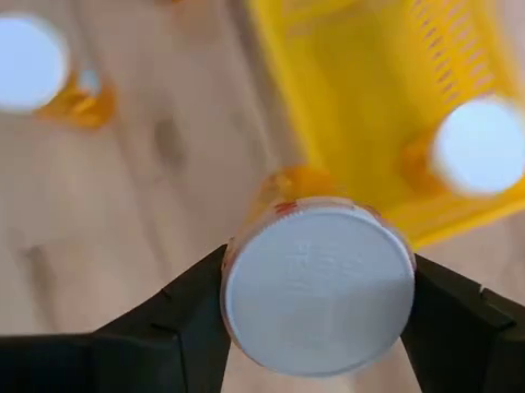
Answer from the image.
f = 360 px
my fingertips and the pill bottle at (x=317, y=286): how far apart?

1.1 inches

